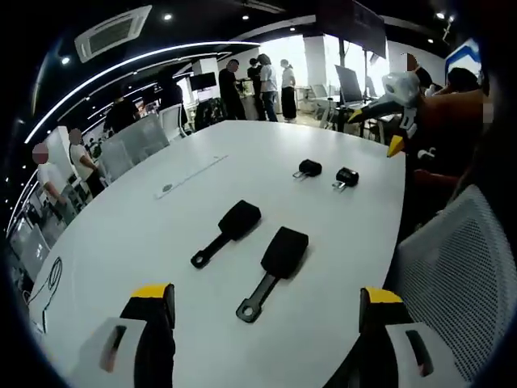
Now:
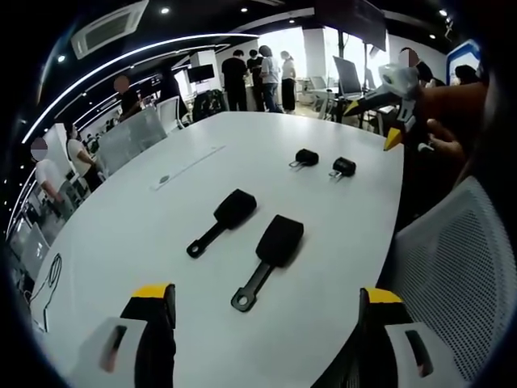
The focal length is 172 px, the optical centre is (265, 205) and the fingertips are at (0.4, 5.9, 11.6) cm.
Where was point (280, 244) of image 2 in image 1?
[284, 256]
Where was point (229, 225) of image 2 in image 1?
[234, 236]
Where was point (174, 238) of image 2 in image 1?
[177, 248]
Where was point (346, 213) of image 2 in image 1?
[350, 224]
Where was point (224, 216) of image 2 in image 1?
[228, 227]
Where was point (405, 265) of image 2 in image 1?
[407, 274]
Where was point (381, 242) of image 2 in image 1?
[384, 251]
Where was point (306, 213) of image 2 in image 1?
[310, 224]
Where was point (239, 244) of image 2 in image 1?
[244, 255]
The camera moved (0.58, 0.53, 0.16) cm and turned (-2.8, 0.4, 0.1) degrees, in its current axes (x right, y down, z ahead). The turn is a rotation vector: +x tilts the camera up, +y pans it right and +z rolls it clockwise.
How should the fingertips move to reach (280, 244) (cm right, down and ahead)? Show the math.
Same point in image 1: (284, 256)
Lens distortion: small
With the camera's turn undone = (284, 256) rotated by (2.8, -0.4, -0.1) degrees = (283, 247)
Parallax in x = 283 − 280 = 3 px, too small to triangulate
Depth ≈ 23.7 cm
Right of the camera = (x − centre x) × depth / focal length = (280 − 265) × 23.7 / 172 = 2.1 cm
Down from the camera = (y − centre y) × depth / focal length = (244 − 205) × 23.7 / 172 = 5.4 cm
From the fingertips = (right, down, depth) − fingertips = (2.1, 5.4, 23.7) − (0.4, 5.9, 11.6) = (1.7, -0.5, 12.1) cm
Between the fingers? no
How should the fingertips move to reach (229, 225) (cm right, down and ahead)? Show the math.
Same point in image 1: (234, 236)
Lens distortion: small
With the camera's turn undone = (234, 236) rotated by (2.8, -0.4, -0.1) degrees = (233, 227)
Parallax in x = 233 − 229 = 4 px, too small to triangulate
Depth ≈ 29.2 cm
Right of the camera = (x − centre x) × depth / focal length = (229 − 265) × 29.2 / 172 = -6.1 cm
Down from the camera = (y − centre y) × depth / focal length = (225 − 205) × 29.2 / 172 = 3.4 cm
From the fingertips = (right, down, depth) − fingertips = (-6.1, 3.4, 29.2) − (0.4, 5.9, 11.6) = (-6.5, -2.5, 17.6) cm
Between the fingers? no
